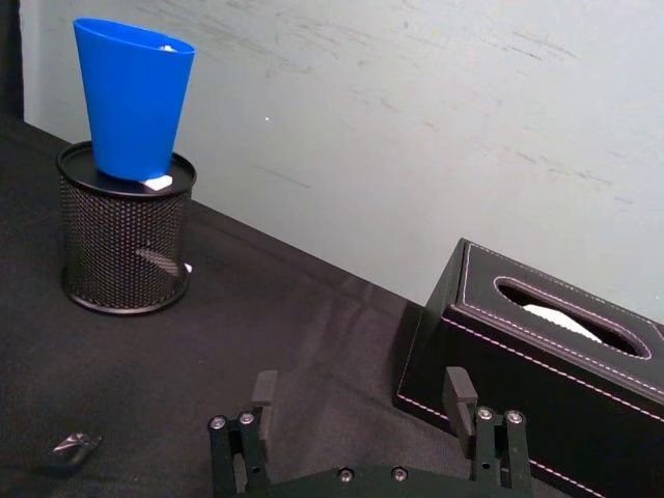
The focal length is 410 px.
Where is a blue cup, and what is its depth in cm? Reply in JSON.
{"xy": [132, 100], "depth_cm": 22.2}
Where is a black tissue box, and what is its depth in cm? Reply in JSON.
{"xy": [540, 362], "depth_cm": 25.0}
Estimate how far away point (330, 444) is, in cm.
25.2
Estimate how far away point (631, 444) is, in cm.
25.1
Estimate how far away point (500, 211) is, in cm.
66.0
